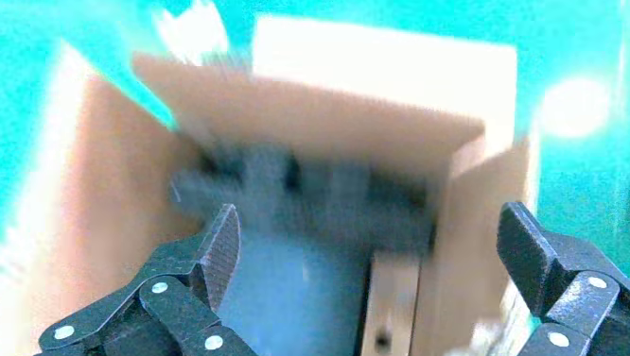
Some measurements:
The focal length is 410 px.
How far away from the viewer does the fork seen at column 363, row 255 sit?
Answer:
no fork in view
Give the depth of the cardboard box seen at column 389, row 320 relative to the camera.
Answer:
about 396 millimeters
